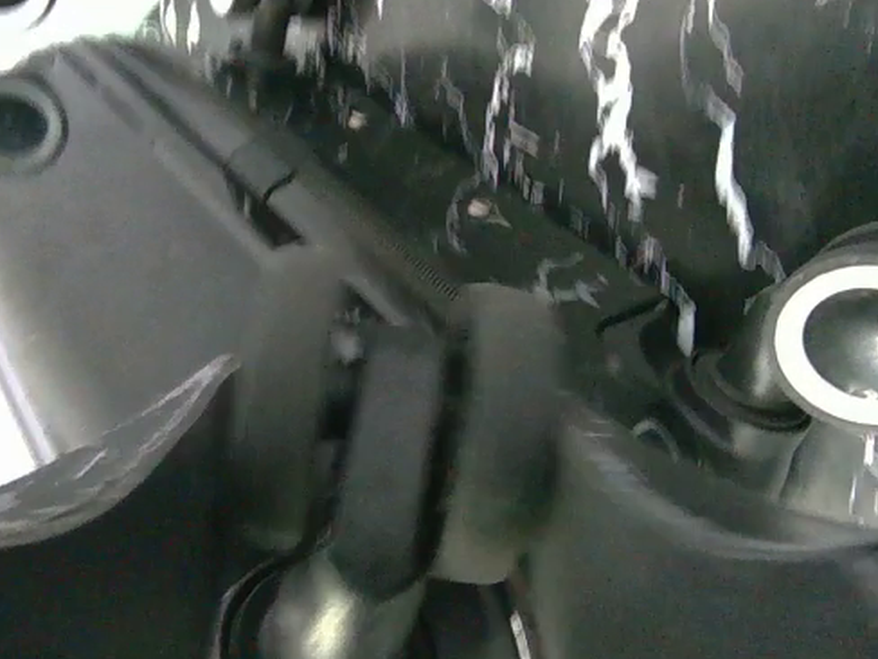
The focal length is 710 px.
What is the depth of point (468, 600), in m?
0.169
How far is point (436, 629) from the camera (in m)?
0.168
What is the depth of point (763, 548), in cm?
5.4
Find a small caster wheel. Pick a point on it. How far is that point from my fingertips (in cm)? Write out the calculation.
Where the fingertips would meet: pixel (373, 386), depth ≈ 14.9 cm
Small caster wheel: pixel (504, 341), depth ≈ 12.4 cm
Forward = object depth - fingertip depth = 12.4 - 14.9 = -2.5 cm
Right of the fingertips ≈ 2.3 cm
Down from the fingertips ≈ -1.1 cm
Straight-line distance = √(forward² + right² + down²) = √((-2.5)² + 2.3² + (-1.1)²) = 3.6 cm
